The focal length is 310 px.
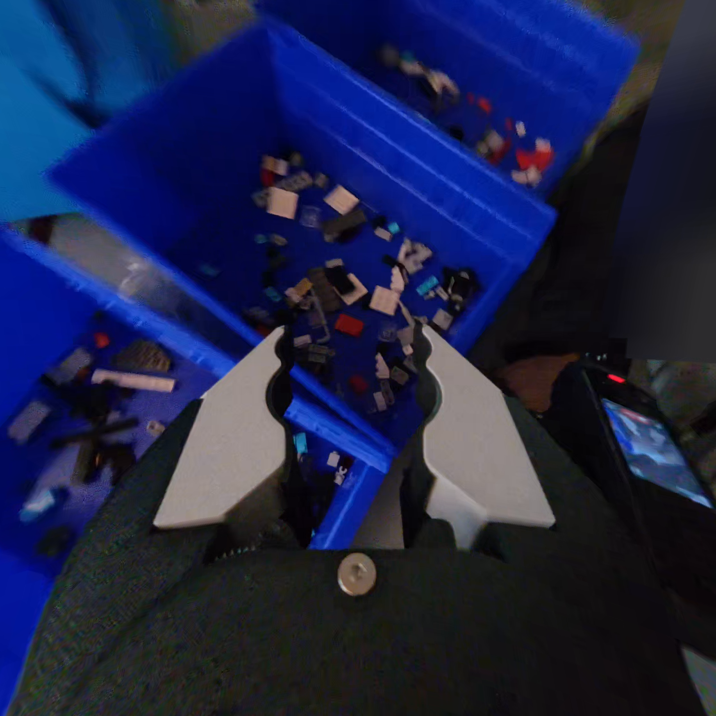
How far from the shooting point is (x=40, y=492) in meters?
0.239

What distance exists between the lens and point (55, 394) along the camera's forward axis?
0.843 feet

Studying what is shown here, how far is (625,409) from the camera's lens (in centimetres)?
14.1

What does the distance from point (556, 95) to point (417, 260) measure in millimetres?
241

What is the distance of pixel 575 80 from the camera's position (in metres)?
0.328

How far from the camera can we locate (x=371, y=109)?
254 mm

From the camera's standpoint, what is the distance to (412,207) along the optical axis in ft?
0.986

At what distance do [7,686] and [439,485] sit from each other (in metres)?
0.270

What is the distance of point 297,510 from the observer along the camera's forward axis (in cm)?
24.8

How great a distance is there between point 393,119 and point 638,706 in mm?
313

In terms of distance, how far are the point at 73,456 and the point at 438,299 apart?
0.344 m

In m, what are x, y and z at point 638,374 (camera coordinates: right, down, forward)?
(0.276, 0.016, 0.312)

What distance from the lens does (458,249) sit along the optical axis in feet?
1.004

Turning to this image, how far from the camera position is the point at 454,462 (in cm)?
7.3

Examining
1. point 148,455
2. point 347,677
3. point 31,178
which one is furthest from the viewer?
point 31,178

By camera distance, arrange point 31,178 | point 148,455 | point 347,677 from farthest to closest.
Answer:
point 31,178 → point 148,455 → point 347,677

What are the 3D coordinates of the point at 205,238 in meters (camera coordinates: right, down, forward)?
(-0.149, -0.117, 0.307)

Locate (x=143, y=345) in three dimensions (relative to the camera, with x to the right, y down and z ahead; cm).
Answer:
(-18.3, -1.0, 26.7)

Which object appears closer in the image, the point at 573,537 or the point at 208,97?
the point at 573,537

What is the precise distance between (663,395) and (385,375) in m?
0.272

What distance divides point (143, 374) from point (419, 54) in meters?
0.476

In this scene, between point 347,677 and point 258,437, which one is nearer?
point 347,677

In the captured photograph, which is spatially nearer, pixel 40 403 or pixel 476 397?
pixel 476 397
